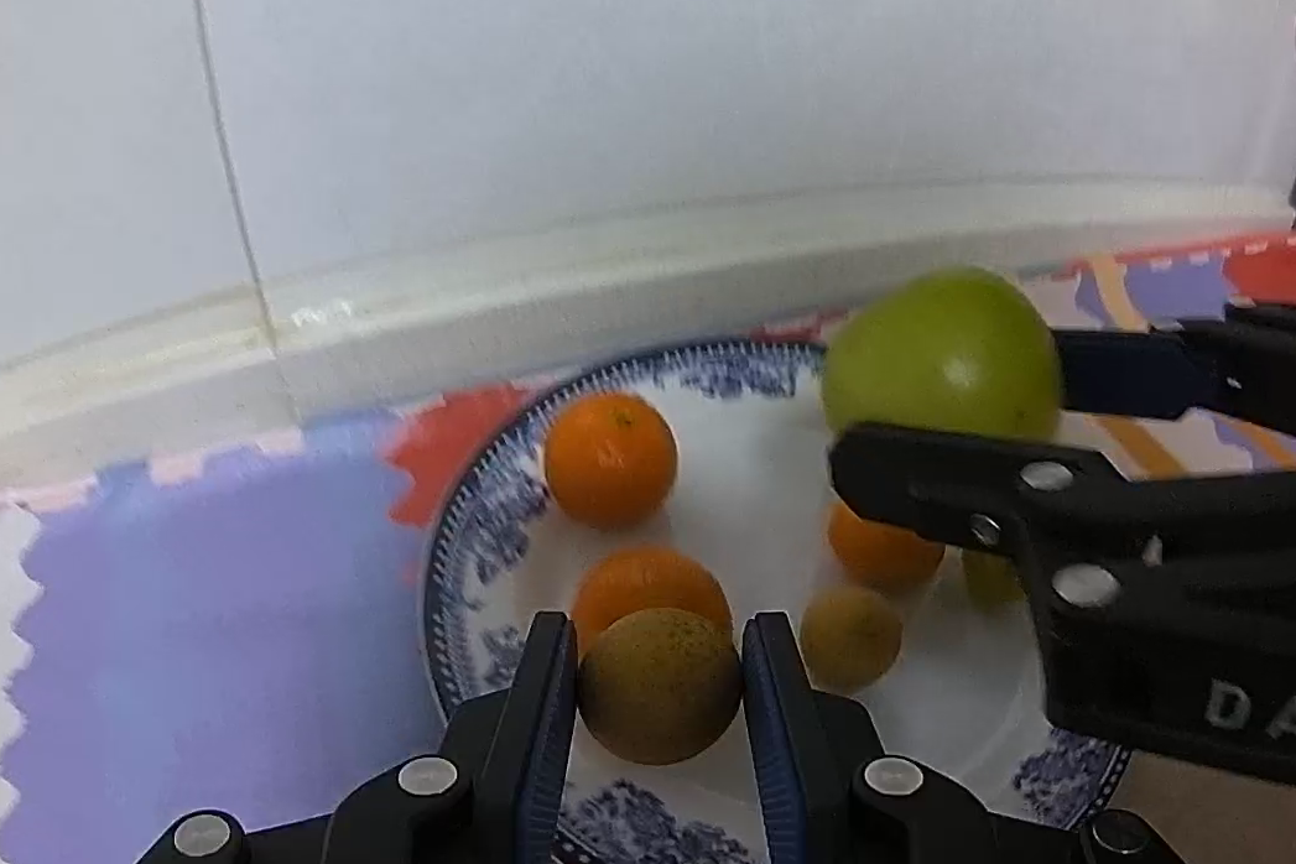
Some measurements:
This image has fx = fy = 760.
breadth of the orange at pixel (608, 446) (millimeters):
40
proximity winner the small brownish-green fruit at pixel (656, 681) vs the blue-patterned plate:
small brownish-green fruit
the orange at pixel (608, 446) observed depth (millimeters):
219
